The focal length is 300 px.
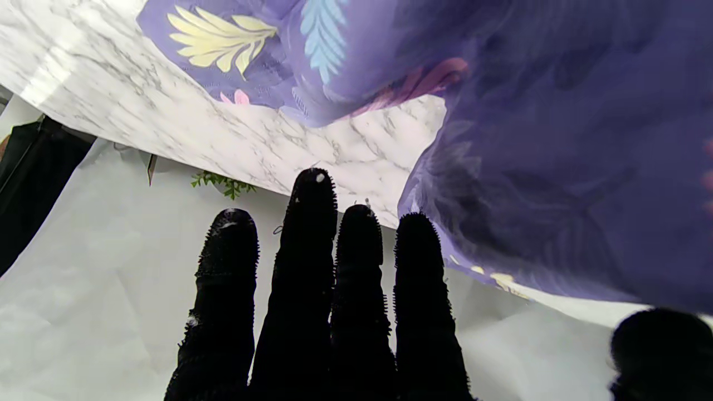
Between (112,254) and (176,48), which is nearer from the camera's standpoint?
(176,48)

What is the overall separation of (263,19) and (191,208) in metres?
0.467

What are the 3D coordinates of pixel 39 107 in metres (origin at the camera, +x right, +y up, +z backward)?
(-0.483, 0.150, -0.466)

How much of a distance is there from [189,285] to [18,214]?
36.9 centimetres

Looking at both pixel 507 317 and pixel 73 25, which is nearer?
pixel 73 25

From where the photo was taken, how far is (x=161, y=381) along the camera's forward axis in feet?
1.461

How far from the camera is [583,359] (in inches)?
24.34

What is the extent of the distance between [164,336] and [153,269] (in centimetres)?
11.0

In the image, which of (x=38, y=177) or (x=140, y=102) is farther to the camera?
(x=38, y=177)

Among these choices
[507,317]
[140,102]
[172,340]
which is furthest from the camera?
[507,317]

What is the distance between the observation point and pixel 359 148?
0.280m

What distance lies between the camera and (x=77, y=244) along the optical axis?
516 mm

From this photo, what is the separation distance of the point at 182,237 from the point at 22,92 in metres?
0.299

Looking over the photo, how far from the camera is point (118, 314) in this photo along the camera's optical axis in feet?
1.552

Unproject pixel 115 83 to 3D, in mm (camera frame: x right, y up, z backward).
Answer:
(-240, 123, -309)

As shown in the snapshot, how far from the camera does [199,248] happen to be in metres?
0.524

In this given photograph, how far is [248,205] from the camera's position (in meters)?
0.566

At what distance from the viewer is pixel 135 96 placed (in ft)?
1.057

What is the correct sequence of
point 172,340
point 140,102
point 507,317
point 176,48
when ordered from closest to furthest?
point 176,48 < point 140,102 < point 172,340 < point 507,317

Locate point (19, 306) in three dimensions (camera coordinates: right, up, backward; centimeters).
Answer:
(-52.7, -16.5, -47.4)

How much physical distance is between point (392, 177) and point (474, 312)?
1.503 feet

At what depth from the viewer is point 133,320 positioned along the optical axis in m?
0.470

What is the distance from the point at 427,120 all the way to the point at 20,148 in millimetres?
811
